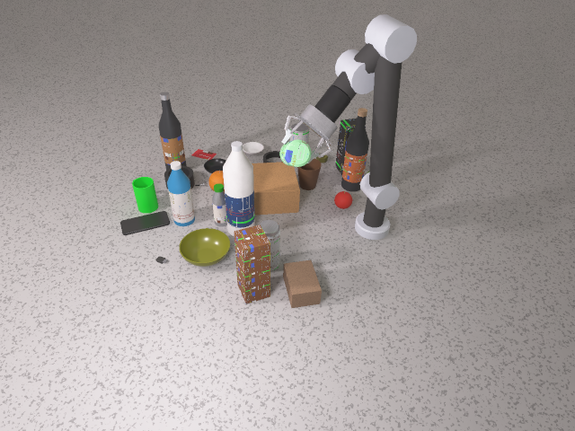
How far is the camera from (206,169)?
162.3 centimetres

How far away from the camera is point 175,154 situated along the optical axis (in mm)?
1582

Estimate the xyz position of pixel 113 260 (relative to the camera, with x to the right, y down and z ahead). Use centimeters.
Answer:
(-51.0, 13.3, 128.5)

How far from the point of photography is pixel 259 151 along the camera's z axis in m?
1.77

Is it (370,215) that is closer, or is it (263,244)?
(263,244)

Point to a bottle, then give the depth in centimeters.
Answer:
[219,206], 136.0 centimeters

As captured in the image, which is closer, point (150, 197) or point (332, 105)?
point (332, 105)

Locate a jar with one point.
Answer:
(296, 153)

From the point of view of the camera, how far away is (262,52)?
2642 mm

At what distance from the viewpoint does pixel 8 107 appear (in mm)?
2008

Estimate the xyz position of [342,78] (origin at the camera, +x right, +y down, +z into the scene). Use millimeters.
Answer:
(137, -341, 1091)

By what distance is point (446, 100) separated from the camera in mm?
2198

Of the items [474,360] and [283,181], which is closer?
[474,360]

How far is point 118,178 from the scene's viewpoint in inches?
63.16

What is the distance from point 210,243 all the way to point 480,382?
2.666 feet

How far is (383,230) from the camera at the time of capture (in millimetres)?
1370

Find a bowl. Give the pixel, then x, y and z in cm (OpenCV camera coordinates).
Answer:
[252,148], at (-14.1, -27.2, 178.2)

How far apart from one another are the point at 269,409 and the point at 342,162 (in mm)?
946

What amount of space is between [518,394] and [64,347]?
107.3 cm

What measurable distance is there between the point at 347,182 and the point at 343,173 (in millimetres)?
35
